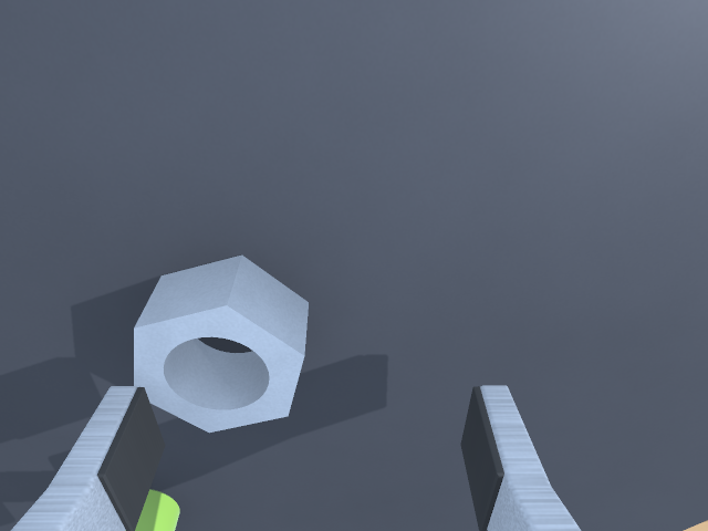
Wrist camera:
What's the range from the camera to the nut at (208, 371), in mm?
132
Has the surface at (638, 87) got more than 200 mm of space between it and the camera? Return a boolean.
False
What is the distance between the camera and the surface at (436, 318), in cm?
13.5
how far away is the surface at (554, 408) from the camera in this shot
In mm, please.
158
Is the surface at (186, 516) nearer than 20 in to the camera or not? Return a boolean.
True
